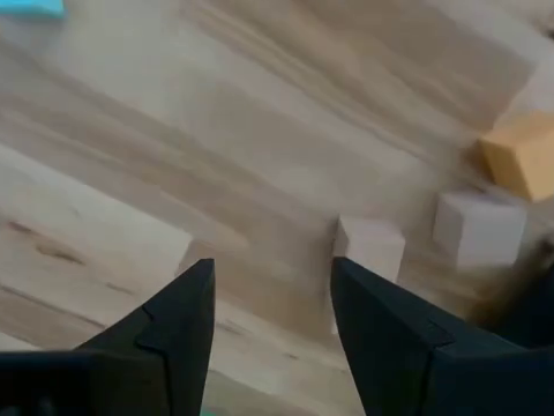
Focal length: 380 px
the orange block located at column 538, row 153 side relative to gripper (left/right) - Right.
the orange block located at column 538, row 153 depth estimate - 17.2 cm.
